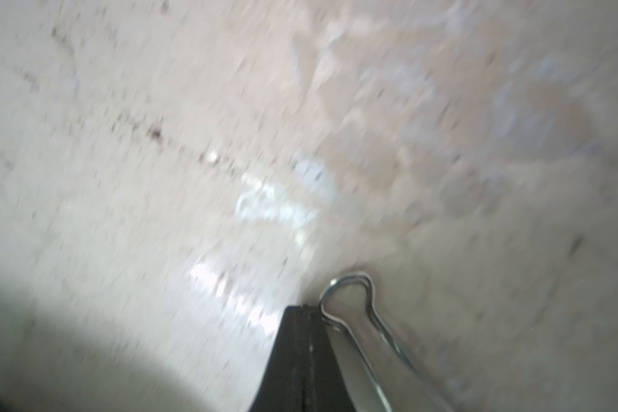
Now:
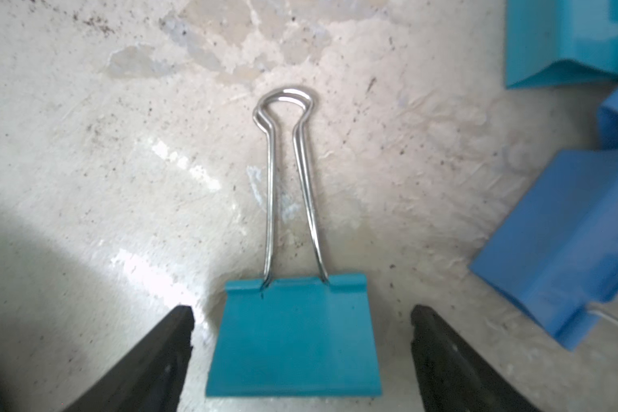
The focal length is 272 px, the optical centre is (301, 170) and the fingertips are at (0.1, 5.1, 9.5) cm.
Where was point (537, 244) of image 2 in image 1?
out of view
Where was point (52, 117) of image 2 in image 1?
[185, 261]
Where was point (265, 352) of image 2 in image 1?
out of view
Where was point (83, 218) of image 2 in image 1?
[221, 372]
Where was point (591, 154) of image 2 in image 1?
out of view
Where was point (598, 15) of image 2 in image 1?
out of view
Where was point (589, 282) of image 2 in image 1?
out of view
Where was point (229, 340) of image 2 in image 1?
out of view
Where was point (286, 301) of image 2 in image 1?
out of view
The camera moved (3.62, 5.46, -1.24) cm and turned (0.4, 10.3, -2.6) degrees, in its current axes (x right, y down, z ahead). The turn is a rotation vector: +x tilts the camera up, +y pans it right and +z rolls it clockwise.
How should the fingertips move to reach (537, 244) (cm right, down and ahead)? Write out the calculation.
In image 1: out of view, so can't triangulate
Depth by eye ≈ 7.8 cm
Right of the camera ≈ 6.9 cm
Down from the camera ≈ 2.0 cm
From the fingertips = (right, down, depth) − fingertips = (6.9, 2.0, 7.8) − (0.1, 5.1, 9.5) = (6.8, -3.1, -1.7) cm
Would closing now pinch that exact spot? no
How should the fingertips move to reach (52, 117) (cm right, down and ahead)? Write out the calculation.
In image 1: (185, 261)
Lens distortion: small
Corrected for the turn = (185, 261) rotated by (-0.4, -10.3, 2.6) degrees = (117, 266)
Shift in y = 266 − 117 = 149 px
Pixels from centre = 266 − 170 = 96 px
Depth = (focal length × move down − pixels from centre × move ahead) / shift = (272 × 5.46 − 96 × (-1.24)) / 149 = (1485.12 − (-119.04)) / 149 = 1604.16 / 149 = 10.8 cm
Right of the camera = (x − centre x) × depth / focal length = (52 − 301) × 10.8 / 272 = -9.9 cm
Down from the camera = (y − centre y) × depth / focal length = (117 − 170) × 10.8 / 272 = -2.1 cm
From the fingertips = (right, down, depth) − fingertips = (-9.9, -2.1, 10.8) − (0.1, 5.1, 9.5) = (-10.0, -7.2, 1.3) cm
Would closing now pinch that exact spot? no
